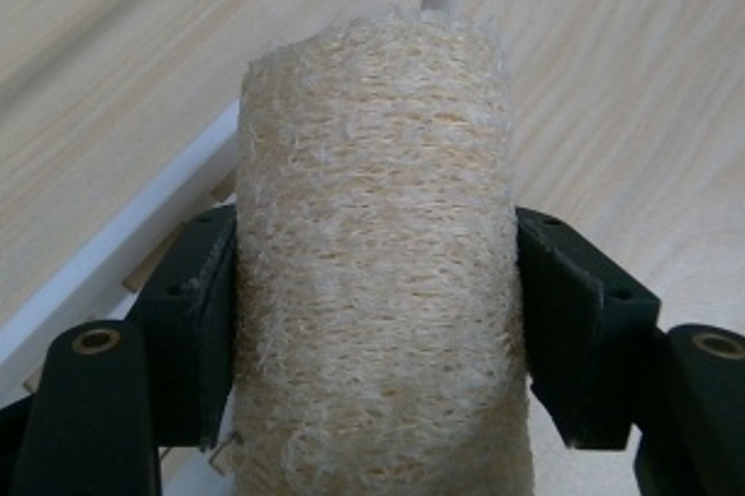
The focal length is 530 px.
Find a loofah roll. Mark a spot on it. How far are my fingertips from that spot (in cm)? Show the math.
Where the fingertips would meet: at (370, 248), depth ~ 11.4 cm
Loofah roll: at (379, 365), depth ~ 6.3 cm
Forward = object depth - fingertip depth = 6.3 - 11.4 = -5.1 cm
Right of the fingertips ~ -0.3 cm
Down from the fingertips ~ 1.1 cm
Total distance = sqrt(forward**2 + right**2 + down**2) = sqrt((-5.1)**2 + (-0.3)**2 + 1.1**2) = 5.2 cm
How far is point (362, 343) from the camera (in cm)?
6.4
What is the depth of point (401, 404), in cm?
6.3
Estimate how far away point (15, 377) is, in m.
0.12
